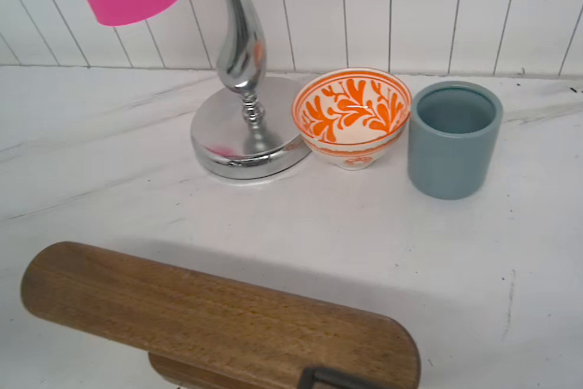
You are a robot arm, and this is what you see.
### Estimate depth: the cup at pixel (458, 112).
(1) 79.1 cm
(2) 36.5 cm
2

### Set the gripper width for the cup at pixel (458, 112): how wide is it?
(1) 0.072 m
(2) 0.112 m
1

